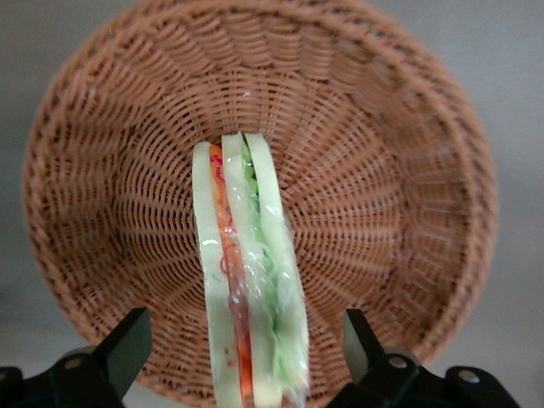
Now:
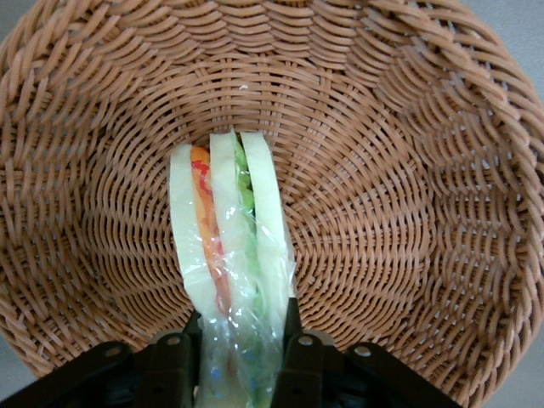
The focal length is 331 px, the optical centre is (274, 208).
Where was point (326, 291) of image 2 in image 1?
[316, 262]
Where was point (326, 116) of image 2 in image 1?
[313, 116]
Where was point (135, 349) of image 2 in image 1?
[156, 315]
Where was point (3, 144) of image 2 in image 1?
[60, 141]
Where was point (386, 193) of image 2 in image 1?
[363, 179]
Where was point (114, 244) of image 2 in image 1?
[139, 224]
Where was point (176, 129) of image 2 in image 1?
[192, 128]
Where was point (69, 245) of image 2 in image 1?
[102, 225]
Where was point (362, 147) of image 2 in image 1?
[342, 141]
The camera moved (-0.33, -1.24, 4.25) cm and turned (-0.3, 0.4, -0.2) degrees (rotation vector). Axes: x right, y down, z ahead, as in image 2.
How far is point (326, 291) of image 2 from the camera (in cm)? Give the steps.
Same point in image 1: (316, 262)
Lens distortion: small
With the camera's turn undone = (316, 262) rotated by (0.3, -0.4, 0.2) degrees = (313, 260)
Disparity in y = 260 − 291 = -31 px
Pixels from centre = 260 − 208 = 52 px
Depth = (focal length × move down − pixels from centre × move ahead) ÷ disparity = (331 × (-1.24) − 52 × 4.25) ÷ (-31) = (-410.44 − 221) ÷ (-31) = -631.44 ÷ (-31) = 20.4 cm
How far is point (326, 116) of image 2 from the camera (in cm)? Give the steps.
Same point in image 1: (313, 116)
Lens distortion: small
With the camera's turn undone = (313, 116) rotated by (0.3, -0.4, 0.2) degrees = (311, 114)
Disparity in x = 311 − 326 = -15 px
Pixels from centre = 311 − 274 = 37 px
Depth = (focal length × move right − pixels from centre × move ahead) ÷ disparity = (331 × (-0.33) − 37 × 4.25) ÷ (-15) = (-109.23 − 157.25) ÷ (-15) = -266.48 ÷ (-15) = 17.8 cm
